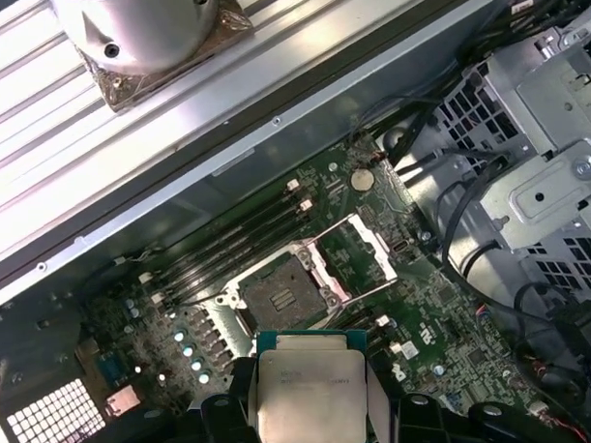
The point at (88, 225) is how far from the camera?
18.9 centimetres
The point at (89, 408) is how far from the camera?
28.1 centimetres
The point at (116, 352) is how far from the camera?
32.8 centimetres
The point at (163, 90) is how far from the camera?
37.2 centimetres
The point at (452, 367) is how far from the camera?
32.7 centimetres
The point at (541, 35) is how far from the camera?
26.2 centimetres
